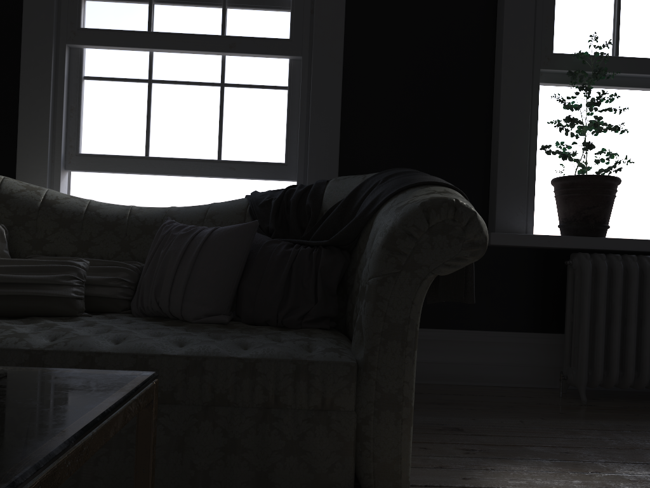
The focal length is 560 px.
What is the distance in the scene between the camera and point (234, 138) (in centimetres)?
336

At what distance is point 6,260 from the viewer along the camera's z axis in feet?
7.48

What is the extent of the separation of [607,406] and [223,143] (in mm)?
2603

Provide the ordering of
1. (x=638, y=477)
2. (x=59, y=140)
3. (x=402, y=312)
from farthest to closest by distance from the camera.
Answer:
(x=59, y=140)
(x=638, y=477)
(x=402, y=312)

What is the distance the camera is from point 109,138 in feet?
11.0

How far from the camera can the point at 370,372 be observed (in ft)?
5.71

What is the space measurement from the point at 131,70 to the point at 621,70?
9.54 feet

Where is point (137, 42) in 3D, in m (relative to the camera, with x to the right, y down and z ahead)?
(-1.09, -1.23, 3.26)

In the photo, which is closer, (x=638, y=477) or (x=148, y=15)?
(x=638, y=477)

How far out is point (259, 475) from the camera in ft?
5.58

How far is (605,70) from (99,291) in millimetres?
3010

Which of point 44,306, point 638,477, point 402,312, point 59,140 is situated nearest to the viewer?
point 402,312

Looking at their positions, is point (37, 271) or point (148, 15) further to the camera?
point (148, 15)

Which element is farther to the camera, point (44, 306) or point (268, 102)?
point (268, 102)

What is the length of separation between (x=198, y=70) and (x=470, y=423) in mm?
2472

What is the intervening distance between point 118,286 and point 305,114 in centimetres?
149

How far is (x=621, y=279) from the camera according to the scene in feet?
10.0

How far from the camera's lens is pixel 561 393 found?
10.4 feet

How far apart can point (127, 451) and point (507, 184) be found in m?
2.51

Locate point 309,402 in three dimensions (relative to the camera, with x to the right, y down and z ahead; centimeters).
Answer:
(-5, 45, 174)

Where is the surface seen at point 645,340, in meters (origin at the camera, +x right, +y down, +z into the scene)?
(1.76, 0.46, 3.08)

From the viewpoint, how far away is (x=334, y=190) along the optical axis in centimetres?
256

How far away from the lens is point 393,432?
1.73 m
